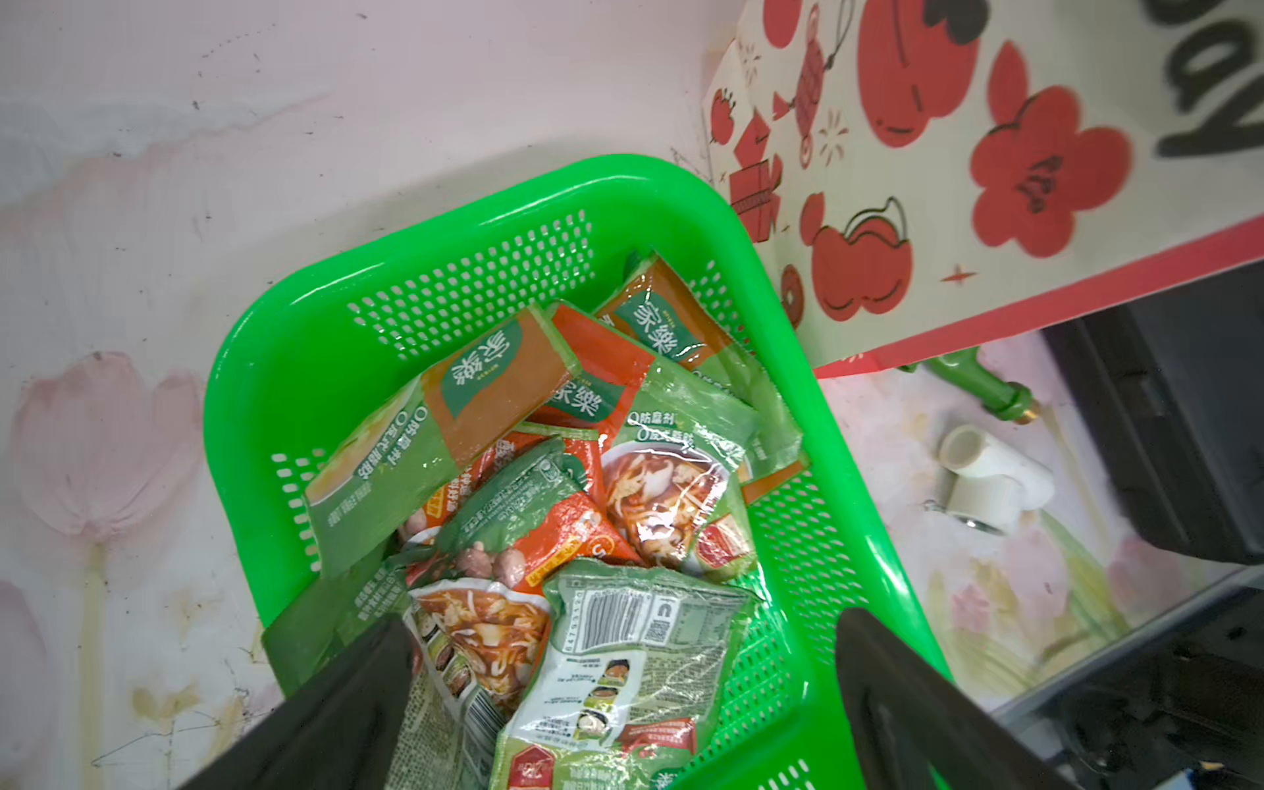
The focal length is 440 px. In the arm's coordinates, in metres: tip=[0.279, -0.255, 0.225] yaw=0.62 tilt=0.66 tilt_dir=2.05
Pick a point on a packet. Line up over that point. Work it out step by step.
Packet: at (612, 722)
Going straight down, the gripper lands at: (595, 541)
Offset right in the picture ≈ 0.012 m
Offset up in the picture ≈ -0.093 m
Picture right, in the arm's axes = (cos(yaw), sin(yaw)) = (cos(0.62), sin(0.62)) = (0.814, 0.581)
Picture up, in the arm's axes = (-sin(yaw), cos(yaw)) = (-0.581, 0.814)
Move = offset right * picture right + offset up * picture up = 0.012 * (0.814, 0.581) + (-0.093) * (-0.581, 0.814) = (0.064, -0.069) m
Target = tip + move = (0.279, -0.255) + (0.064, -0.069) = (0.343, -0.324) m
Distance to move = sqrt(0.064^2 + (-0.069)^2) = 0.094 m
Lined up before the move (within 0.02 m)? 0.094 >= 0.02, so no
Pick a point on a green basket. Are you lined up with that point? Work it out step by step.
Green basket: at (366, 316)
Going straight down, the gripper lands at: (595, 541)
Offset right in the picture ≈ -0.120 m
Offset up in the picture ≈ 0.106 m
Picture right, in the arm's axes = (cos(yaw), sin(yaw)) = (cos(0.62), sin(0.62)) = (0.814, 0.581)
Picture up, in the arm's axes = (-sin(yaw), cos(yaw)) = (-0.581, 0.814)
Move = offset right * picture right + offset up * picture up = -0.120 * (0.814, 0.581) + 0.106 * (-0.581, 0.814) = (-0.159, 0.017) m
Target = tip + move = (0.279, -0.255) + (-0.159, 0.017) = (0.120, -0.238) m
Distance to move = sqrt((-0.159)^2 + 0.017^2) = 0.160 m
Lined up (within 0.02 m)? 0.160 >= 0.02, so no
